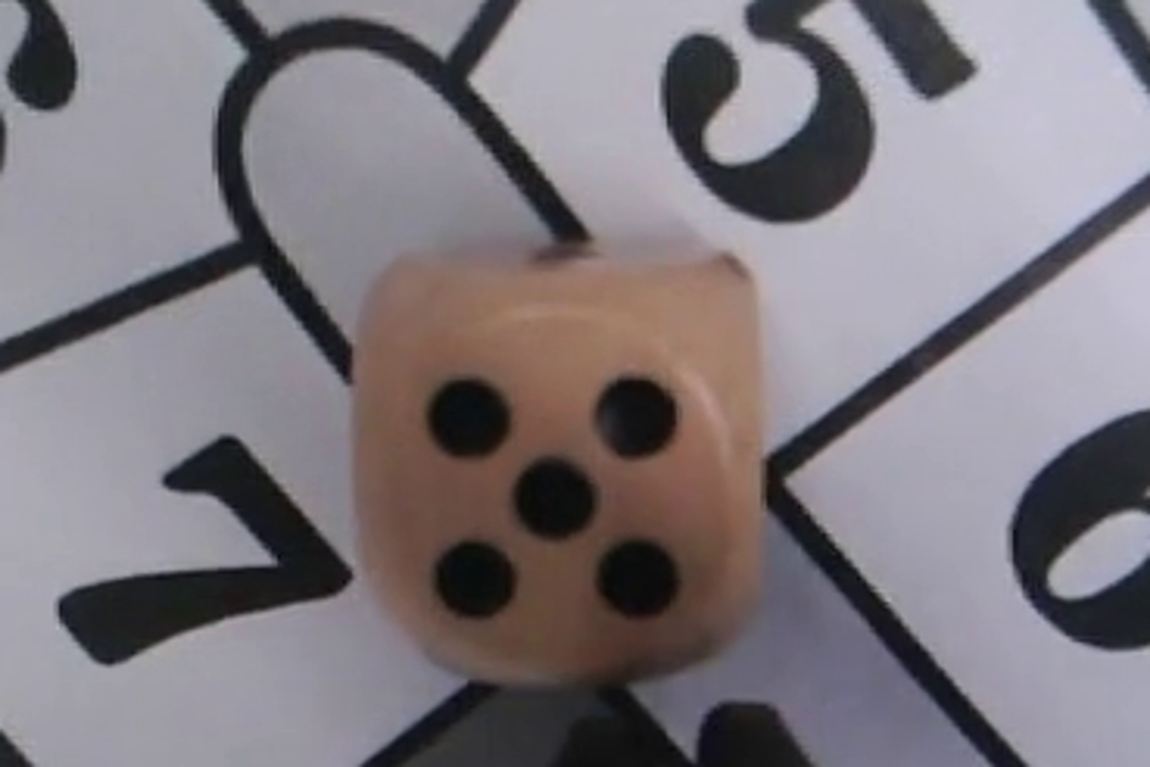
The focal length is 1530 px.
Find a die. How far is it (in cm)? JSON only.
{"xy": [559, 403], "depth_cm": 10.3}
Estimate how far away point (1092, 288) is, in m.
0.130
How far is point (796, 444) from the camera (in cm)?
13.3
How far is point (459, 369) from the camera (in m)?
0.103
